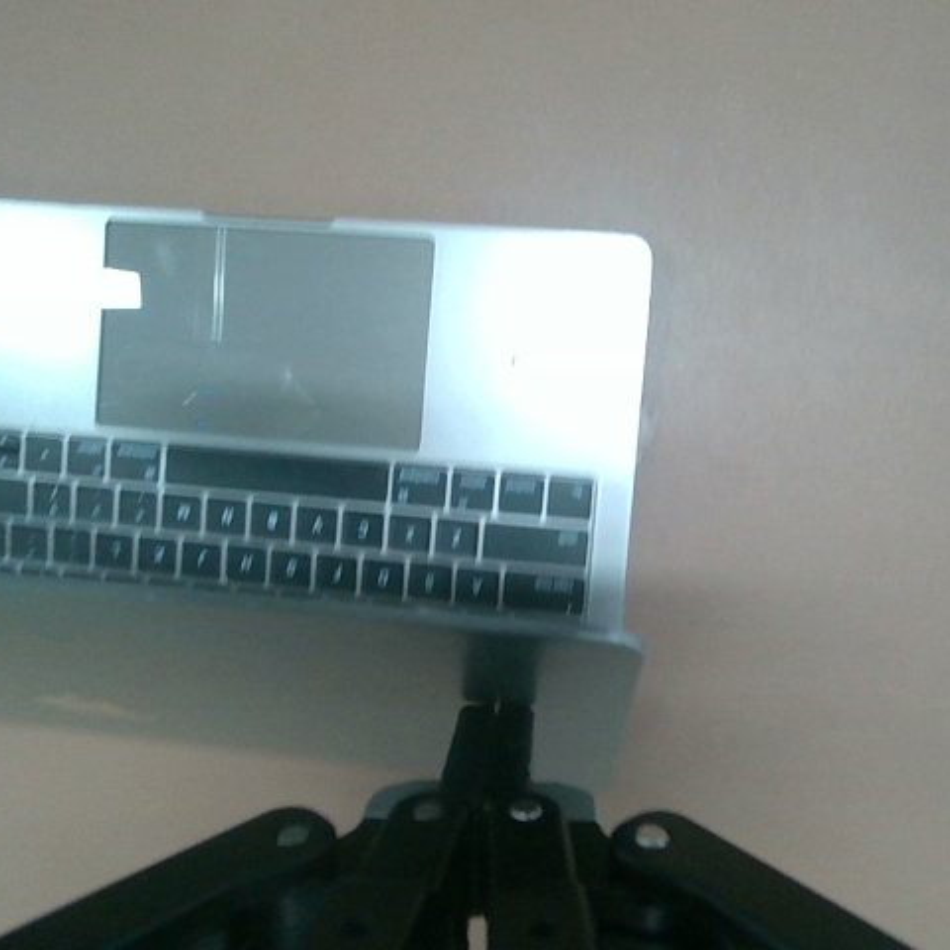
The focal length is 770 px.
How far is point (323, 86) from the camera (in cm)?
30.5
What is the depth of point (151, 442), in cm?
30.7
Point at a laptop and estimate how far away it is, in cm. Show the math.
Position in the image: (272, 460)
Edges: (259, 742), (288, 222)
Span in pixels = sqrt((288 - 259)**2 + (742 - 222)**2) = 521 px
Physical span ~ 19.4 cm
Depth = focal length * physical span / span in pixels = 770 * 19.4 / 521 = 28.7 cm
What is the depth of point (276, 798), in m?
0.314
